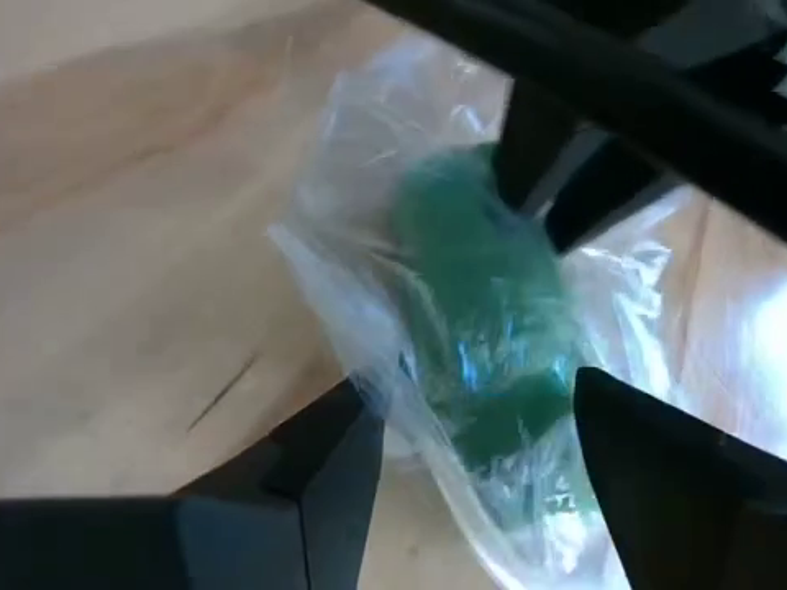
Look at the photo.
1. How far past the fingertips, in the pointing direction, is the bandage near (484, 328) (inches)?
Around 0.9 inches forward.
